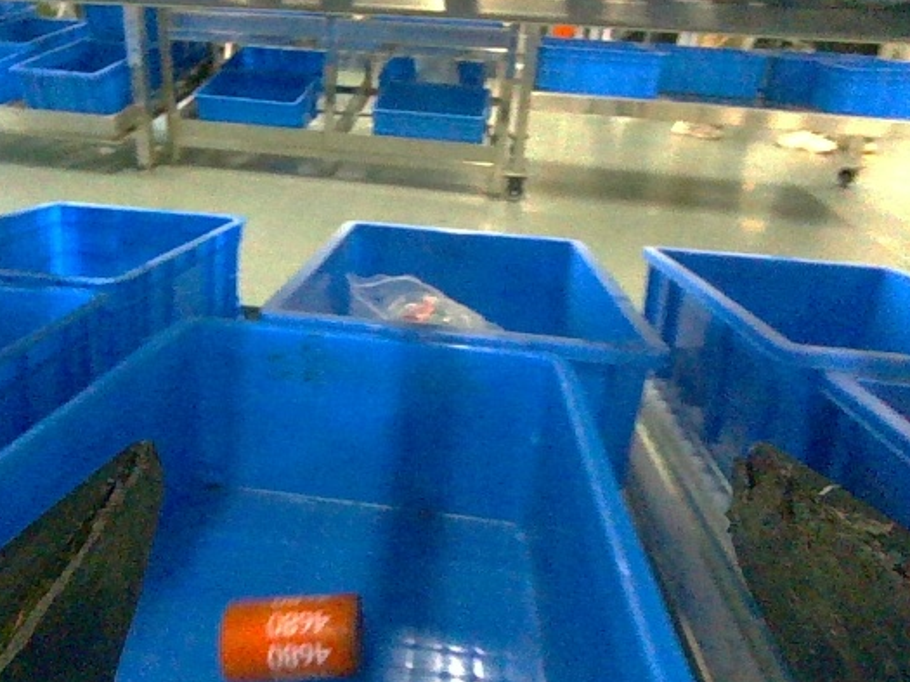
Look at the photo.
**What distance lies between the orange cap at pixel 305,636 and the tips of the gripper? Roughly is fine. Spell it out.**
three hundred sixty-five millimetres

